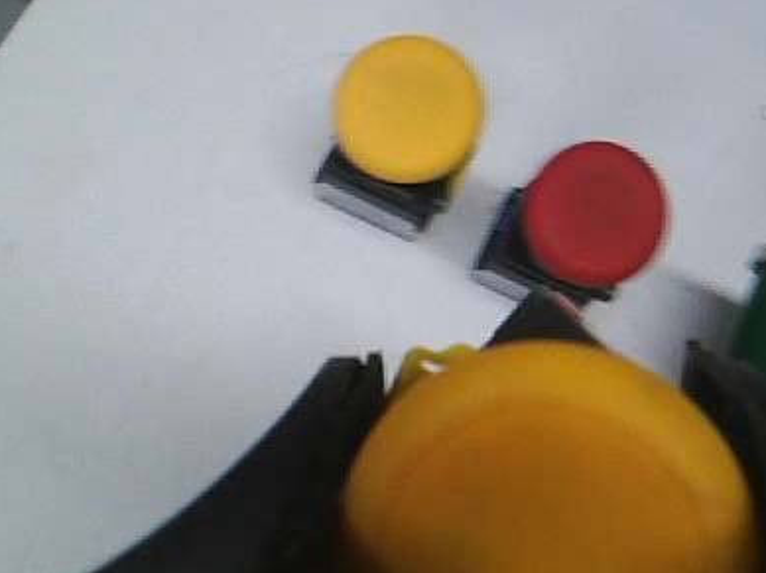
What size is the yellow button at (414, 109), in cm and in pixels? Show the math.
Actual span ≈ 3.6 cm
Edges: (335, 109), (483, 109)
Span in pixels = 483 - 335 = 148 px
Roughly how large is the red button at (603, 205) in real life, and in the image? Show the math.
Actual span ≈ 3.8 cm
Edges: (543, 266), (645, 164)
Span in pixels = sqrt((645 - 543)^2 + (266 - 164)^2) = 144 px
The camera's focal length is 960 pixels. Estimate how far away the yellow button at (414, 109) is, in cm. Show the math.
Depth = focal length * actual span / span in pixels = 960 * 3.6 / 148 = 23.4 cm
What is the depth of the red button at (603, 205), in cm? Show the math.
Depth = focal length * actual span / span in pixels = 960 * 3.8 / 144 = 25.3 cm
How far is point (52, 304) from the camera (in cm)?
27.8
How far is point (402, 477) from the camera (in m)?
0.09
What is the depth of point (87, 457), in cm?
27.2
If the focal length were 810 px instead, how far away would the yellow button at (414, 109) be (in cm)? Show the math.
Depth = focal length * actual span / span in pixels = 810 * 3.6 / 148 = 19.7 cm
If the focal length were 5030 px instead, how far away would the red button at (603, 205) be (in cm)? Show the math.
Depth = focal length * actual span / span in pixels = 5030 * 3.8 / 144 = 132.7 cm
